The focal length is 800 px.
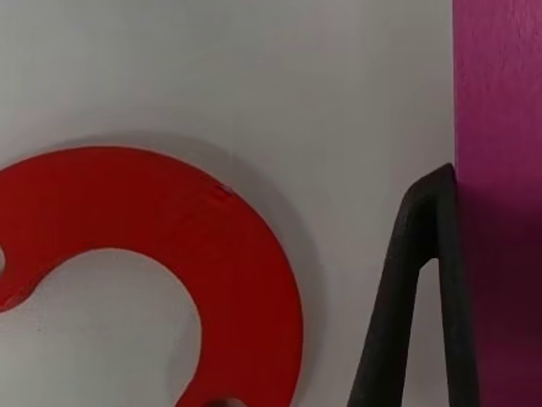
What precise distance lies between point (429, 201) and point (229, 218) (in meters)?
0.047

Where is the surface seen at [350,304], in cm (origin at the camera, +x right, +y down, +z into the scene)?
(1.6, 2.0, 15.4)

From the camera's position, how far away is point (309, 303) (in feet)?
0.507

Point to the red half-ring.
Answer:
(173,224)

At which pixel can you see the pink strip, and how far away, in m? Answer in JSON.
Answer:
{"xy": [516, 37], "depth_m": 0.106}

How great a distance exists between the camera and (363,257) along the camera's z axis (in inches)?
6.11

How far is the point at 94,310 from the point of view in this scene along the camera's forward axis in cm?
15.5

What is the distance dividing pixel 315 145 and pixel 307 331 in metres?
0.036

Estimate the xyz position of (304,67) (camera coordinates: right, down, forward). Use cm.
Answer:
(0.7, -2.7, 15.9)

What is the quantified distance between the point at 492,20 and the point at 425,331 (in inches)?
2.73

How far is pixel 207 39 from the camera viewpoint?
15.9 centimetres

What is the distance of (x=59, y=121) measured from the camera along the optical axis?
15.8 cm

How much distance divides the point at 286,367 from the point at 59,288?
4.3 cm

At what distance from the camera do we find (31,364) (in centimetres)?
15.5

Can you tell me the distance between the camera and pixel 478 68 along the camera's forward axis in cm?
10.8

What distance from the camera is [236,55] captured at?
0.522 ft
